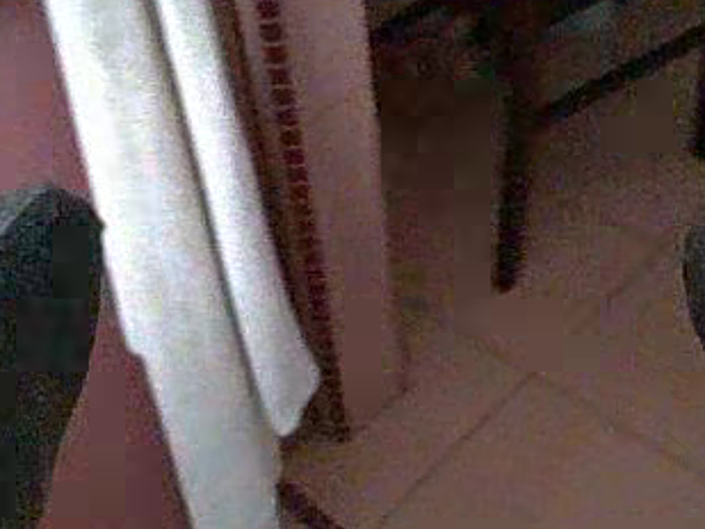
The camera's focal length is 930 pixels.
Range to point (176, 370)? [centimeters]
That's 72.5 centimeters.
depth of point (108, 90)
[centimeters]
Around 55.9 centimeters.
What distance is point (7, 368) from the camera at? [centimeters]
It's about 7.5 centimeters away.
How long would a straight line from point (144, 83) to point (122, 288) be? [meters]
Estimated: 0.175 meters.
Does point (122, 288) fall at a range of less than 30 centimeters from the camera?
nope
